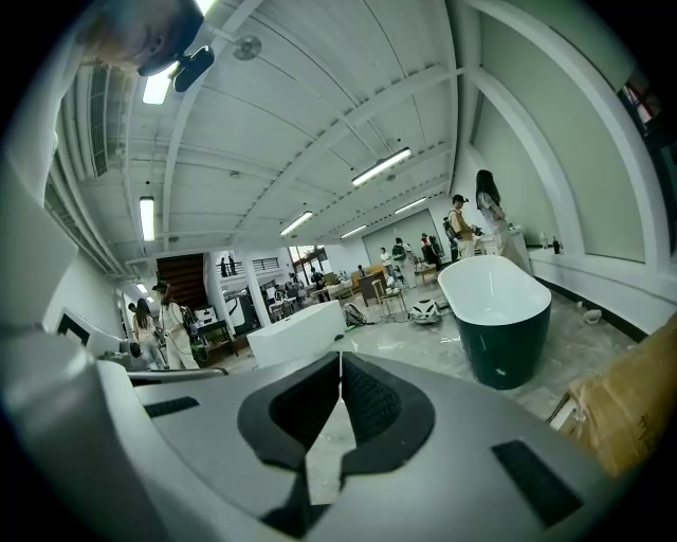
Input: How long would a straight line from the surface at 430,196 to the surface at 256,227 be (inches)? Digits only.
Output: 216
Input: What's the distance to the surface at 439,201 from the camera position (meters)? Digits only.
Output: 4.63
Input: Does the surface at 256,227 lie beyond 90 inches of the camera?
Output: yes
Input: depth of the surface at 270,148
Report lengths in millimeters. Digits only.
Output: 1831
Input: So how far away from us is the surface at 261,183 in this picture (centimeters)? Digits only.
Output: 246
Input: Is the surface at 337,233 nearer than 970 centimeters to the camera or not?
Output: yes
